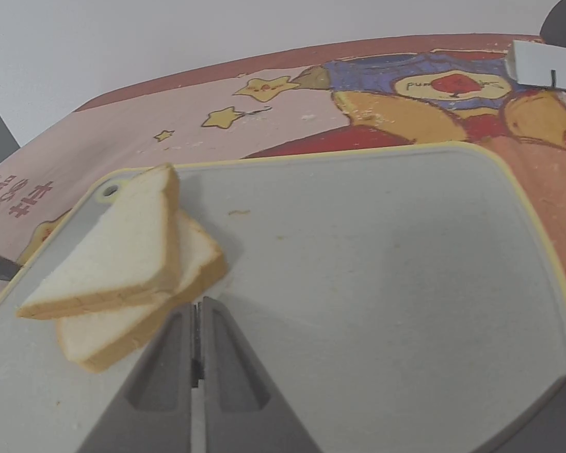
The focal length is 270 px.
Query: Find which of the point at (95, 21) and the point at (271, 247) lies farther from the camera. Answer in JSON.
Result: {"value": "point at (95, 21)"}
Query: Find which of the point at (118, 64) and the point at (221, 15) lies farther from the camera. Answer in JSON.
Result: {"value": "point at (118, 64)"}
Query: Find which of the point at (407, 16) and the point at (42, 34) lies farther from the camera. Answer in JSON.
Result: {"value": "point at (42, 34)"}
